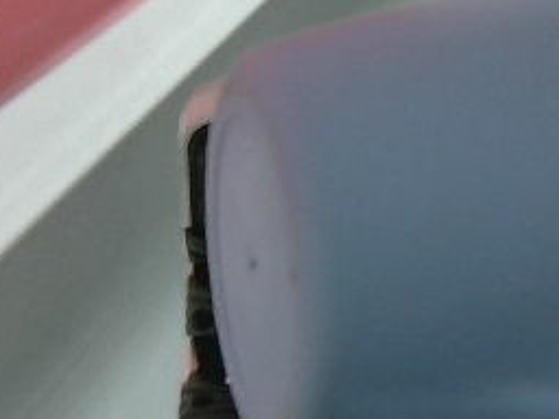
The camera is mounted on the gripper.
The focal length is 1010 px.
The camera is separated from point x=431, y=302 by eleven centimetres.
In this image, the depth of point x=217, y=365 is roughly sixteen centimetres.
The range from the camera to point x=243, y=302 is thirteen centimetres.
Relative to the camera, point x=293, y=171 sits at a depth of eleven centimetres.
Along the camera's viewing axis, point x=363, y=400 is eleven centimetres out.
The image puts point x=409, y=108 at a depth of eleven centimetres.
